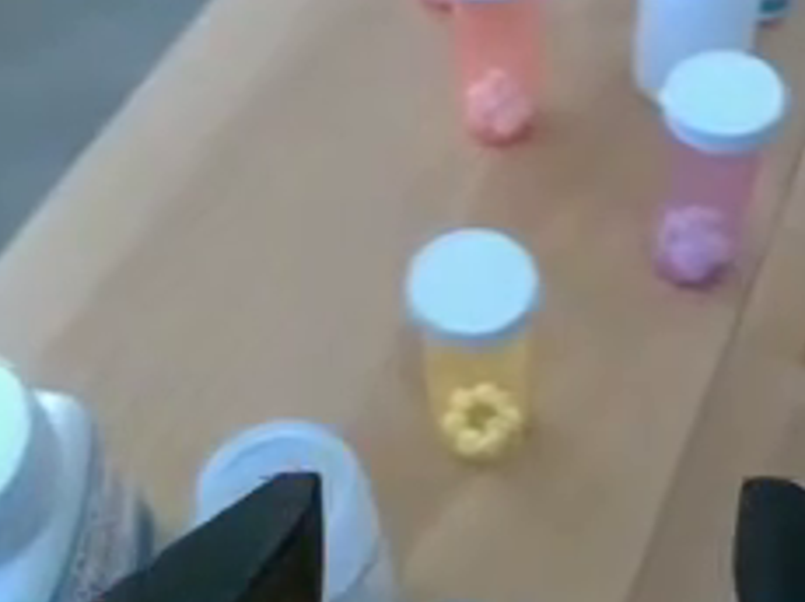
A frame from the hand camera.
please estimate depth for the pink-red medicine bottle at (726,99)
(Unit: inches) about 10 inches
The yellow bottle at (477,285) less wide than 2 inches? yes
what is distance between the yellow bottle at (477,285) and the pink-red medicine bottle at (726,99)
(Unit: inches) about 3 inches
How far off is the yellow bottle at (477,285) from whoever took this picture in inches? about 9 inches
